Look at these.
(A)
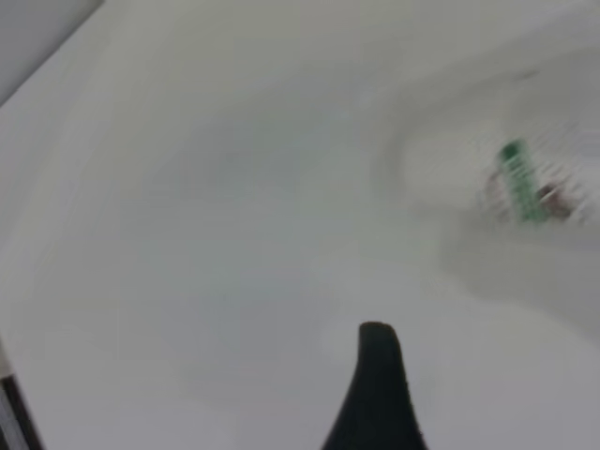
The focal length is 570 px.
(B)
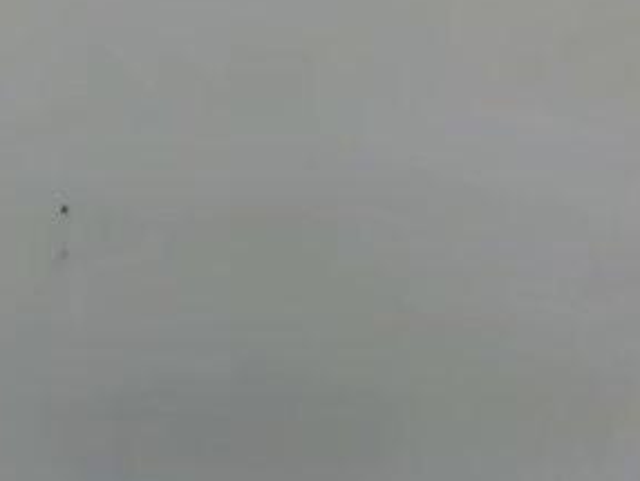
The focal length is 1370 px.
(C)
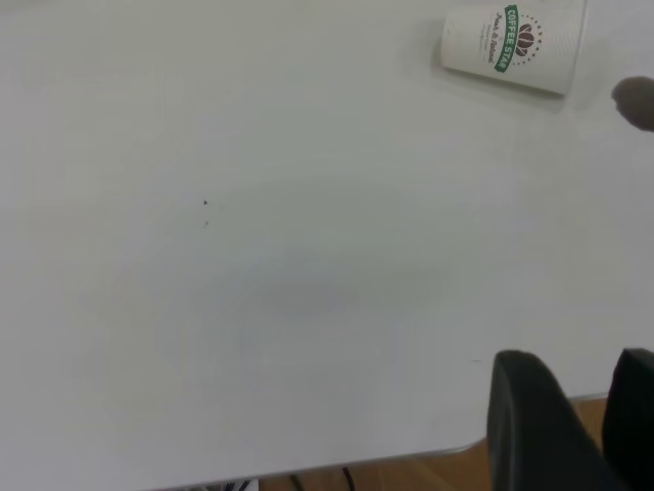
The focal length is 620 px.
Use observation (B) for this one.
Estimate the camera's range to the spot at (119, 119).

approximately 57.6 cm

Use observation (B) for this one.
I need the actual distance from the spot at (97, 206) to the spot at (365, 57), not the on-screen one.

approximately 13.2 cm

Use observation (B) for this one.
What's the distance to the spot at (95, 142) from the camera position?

approximately 57.0 cm

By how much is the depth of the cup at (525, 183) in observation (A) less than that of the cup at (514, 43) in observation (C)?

22.1 cm

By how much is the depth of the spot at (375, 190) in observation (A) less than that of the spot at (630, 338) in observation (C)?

11.4 cm

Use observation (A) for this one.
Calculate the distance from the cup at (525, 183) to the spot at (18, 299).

approximately 46.9 cm

